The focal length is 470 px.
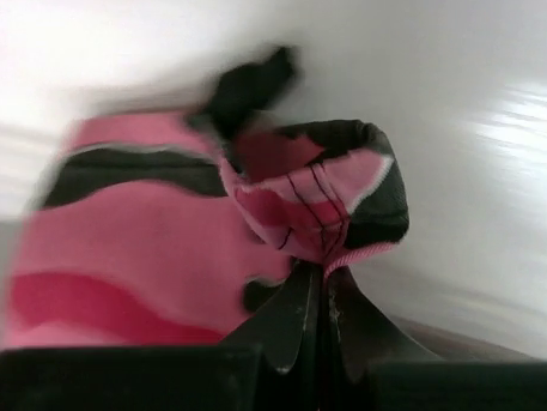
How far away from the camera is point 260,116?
175 mm

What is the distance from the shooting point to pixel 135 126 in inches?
7.69

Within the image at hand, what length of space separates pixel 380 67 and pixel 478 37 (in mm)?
32

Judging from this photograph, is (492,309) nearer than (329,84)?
No

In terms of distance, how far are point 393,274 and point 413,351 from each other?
0.610ft

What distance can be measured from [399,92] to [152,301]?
0.11m

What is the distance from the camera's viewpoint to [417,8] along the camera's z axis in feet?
0.44

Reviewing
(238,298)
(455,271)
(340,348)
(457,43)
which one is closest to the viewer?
(340,348)

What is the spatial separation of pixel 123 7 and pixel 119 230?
8.6cm

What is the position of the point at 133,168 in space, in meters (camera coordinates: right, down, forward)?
(-0.054, -0.015, 0.189)

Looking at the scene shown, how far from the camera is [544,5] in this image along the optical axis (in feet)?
0.39

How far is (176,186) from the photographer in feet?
0.59

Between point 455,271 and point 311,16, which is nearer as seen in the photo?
point 311,16

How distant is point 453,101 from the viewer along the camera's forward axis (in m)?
0.15

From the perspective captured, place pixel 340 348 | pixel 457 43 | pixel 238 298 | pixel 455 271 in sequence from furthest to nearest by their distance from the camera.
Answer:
1. pixel 455 271
2. pixel 238 298
3. pixel 457 43
4. pixel 340 348

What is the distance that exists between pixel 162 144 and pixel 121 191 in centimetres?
2.4

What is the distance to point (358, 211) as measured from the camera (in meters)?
0.12

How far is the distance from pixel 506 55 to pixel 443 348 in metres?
0.14

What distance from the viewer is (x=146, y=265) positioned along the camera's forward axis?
17.0 centimetres

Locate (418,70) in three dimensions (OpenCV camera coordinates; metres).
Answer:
(0.047, -0.043, 0.146)

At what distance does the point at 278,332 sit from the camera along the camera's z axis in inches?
3.33

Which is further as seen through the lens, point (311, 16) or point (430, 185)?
point (430, 185)

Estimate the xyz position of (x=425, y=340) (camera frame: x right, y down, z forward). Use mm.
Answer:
(72, 64, 216)
